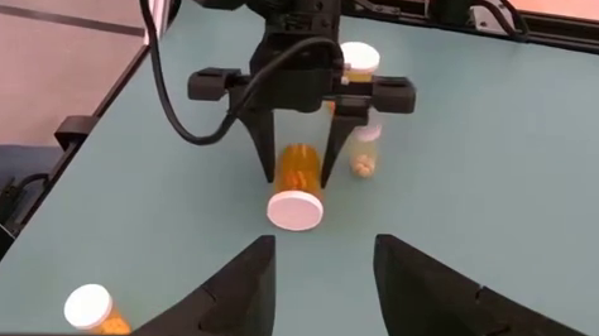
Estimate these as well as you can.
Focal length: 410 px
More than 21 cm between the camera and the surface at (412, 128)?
Yes.
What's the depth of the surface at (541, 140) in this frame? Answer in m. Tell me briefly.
From where the picture was taken, the surface at (541, 140) is about 0.436 m away.
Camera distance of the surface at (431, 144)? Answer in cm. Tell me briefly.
Along the camera's viewing axis, the surface at (431, 144) is 42.4 cm out.
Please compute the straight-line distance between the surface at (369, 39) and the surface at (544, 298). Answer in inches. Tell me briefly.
Measured in 3D, the distance from the surface at (369, 39) to the surface at (544, 298) is 13.9 in.
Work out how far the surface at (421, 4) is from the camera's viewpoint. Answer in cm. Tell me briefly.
Along the camera's viewing axis, the surface at (421, 4) is 56.9 cm out.
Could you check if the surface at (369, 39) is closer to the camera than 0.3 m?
No.
